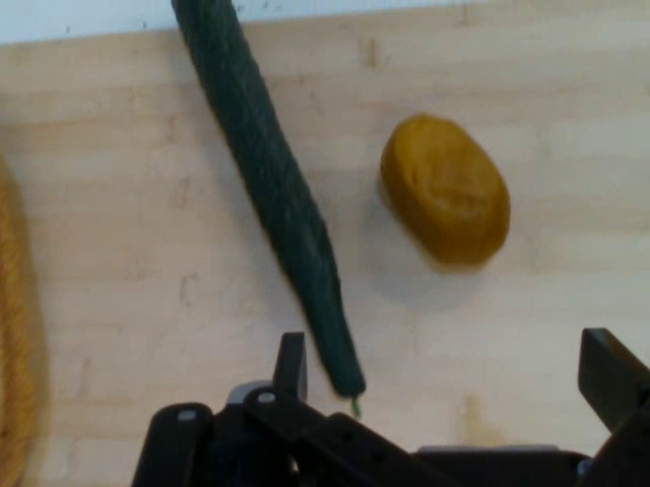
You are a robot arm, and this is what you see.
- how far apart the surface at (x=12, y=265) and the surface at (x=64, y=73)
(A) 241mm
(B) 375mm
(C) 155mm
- (C) 155mm
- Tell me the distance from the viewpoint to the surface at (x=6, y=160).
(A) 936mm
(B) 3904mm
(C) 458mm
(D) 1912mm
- (C) 458mm
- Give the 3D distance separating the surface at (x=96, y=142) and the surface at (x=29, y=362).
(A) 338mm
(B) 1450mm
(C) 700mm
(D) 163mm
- (D) 163mm
